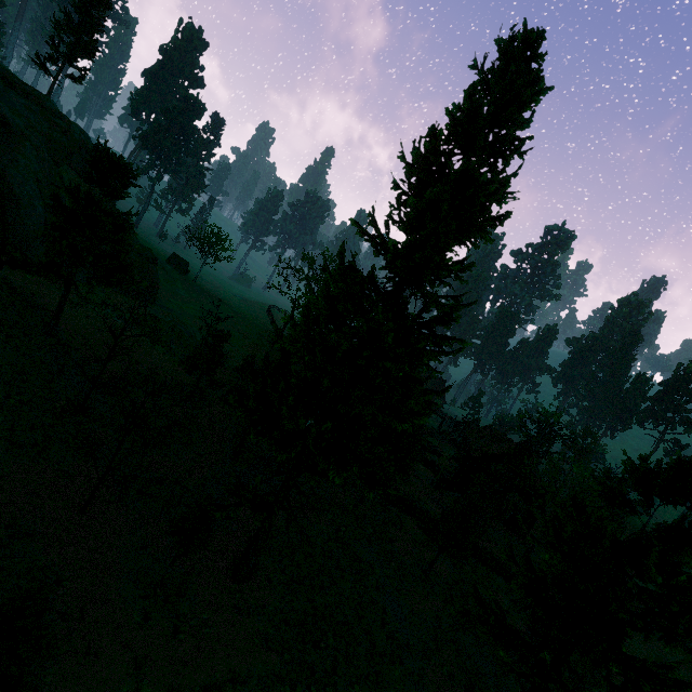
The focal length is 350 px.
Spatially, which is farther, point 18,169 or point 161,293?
point 161,293

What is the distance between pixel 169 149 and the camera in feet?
237

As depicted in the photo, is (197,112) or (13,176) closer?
(13,176)

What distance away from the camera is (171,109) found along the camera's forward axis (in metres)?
76.5

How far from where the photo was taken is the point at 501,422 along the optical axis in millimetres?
72688

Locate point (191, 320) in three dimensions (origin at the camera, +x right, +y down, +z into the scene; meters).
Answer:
(-18.52, -3.05, 41.59)

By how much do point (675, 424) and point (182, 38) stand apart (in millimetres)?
129494

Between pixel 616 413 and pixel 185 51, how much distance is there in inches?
4865

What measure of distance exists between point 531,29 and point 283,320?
60.7 ft

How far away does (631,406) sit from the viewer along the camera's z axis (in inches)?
2958

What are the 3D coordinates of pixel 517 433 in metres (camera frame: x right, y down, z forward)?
(38.60, 19.61, 77.94)

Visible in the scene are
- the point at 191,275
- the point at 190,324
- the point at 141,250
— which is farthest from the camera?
the point at 191,275

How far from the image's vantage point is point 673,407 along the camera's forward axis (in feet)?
234

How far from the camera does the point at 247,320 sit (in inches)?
2301

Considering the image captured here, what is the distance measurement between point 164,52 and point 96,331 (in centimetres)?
7649

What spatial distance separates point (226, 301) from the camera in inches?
2525

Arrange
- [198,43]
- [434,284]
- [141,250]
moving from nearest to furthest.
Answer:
1. [434,284]
2. [141,250]
3. [198,43]

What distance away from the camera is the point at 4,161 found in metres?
25.5

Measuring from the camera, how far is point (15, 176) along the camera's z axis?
84.0 ft

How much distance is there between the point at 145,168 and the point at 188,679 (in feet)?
277

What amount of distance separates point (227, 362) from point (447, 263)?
3167cm

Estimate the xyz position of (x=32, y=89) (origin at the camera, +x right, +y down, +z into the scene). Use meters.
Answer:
(-30.28, -24.84, 33.47)

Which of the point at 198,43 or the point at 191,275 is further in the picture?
the point at 198,43
